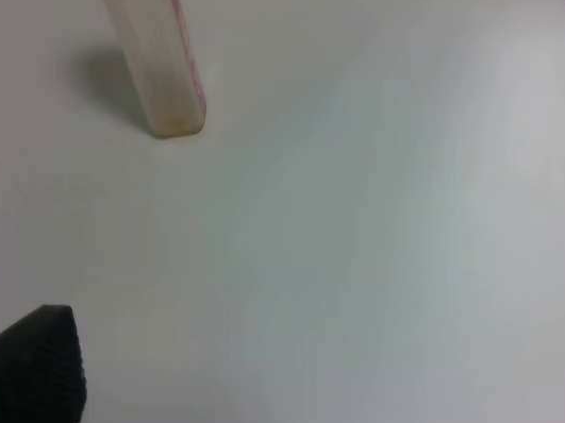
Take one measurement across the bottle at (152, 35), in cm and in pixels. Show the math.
True size ≈ 4.1 cm
Endpoints: (121, 44), (186, 27)
Size in the image = √((186 - 121)² + (44 - 27)²) = 67 px
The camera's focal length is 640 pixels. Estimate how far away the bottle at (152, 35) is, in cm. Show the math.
Depth = focal length · true size / size in the image = 640 · 4.1 / 67 = 39.2 cm
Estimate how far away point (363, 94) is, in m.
0.479
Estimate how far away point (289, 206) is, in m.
0.417
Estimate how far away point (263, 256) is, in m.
0.394
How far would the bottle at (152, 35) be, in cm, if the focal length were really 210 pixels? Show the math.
Depth = focal length · true size / size in the image = 210 · 4.1 / 67 = 12.9 cm
